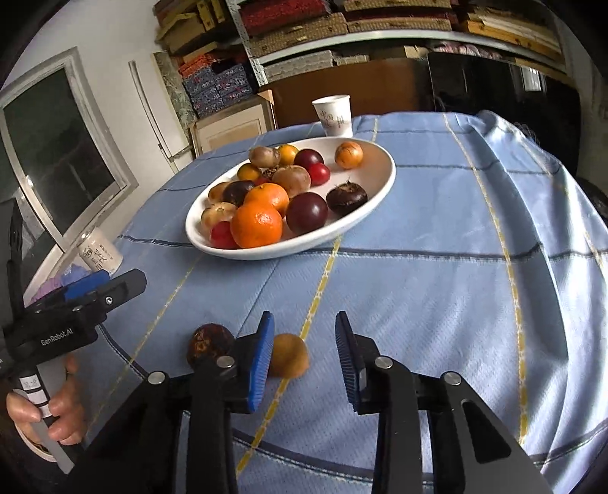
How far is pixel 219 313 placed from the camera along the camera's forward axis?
191 millimetres

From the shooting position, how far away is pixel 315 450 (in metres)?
0.101

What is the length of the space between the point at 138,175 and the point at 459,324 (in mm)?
1592

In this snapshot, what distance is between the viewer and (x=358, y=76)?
88.4cm

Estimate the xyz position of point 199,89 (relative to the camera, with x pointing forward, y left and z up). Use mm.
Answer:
(1190, 744, 1188)

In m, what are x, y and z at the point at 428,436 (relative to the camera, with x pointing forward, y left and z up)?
(0.088, -0.068, -0.097)

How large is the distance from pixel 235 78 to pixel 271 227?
4.938ft

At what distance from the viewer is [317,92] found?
3.317 ft

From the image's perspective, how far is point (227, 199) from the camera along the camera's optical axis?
257mm

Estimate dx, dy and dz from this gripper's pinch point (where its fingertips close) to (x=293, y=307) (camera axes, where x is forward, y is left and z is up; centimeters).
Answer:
(4.7, 1.1, 0.0)

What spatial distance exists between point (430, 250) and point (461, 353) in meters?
0.091

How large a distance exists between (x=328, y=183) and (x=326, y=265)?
0.433 feet

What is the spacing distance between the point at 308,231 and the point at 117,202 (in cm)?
141.1

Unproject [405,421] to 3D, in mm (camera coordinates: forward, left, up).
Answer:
(50, -28, -45)

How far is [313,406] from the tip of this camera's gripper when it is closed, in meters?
0.053

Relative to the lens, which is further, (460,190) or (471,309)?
(460,190)

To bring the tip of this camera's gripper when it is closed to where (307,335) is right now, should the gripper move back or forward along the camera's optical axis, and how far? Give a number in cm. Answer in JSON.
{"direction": "forward", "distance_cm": 2.8}

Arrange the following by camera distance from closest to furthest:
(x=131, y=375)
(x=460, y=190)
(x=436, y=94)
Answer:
(x=131, y=375) → (x=460, y=190) → (x=436, y=94)

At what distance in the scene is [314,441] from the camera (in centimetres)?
10.5

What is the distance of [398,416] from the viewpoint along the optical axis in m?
0.052

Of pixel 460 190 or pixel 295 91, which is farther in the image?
pixel 295 91

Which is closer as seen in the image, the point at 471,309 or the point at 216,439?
the point at 216,439

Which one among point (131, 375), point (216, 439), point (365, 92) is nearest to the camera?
point (216, 439)

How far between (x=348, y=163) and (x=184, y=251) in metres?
0.241

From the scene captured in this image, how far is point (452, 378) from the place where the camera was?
0.212ft

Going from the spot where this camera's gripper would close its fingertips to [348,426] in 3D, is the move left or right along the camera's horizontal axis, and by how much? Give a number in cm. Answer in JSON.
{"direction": "right", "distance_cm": 2.3}

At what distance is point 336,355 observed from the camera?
0.142 metres
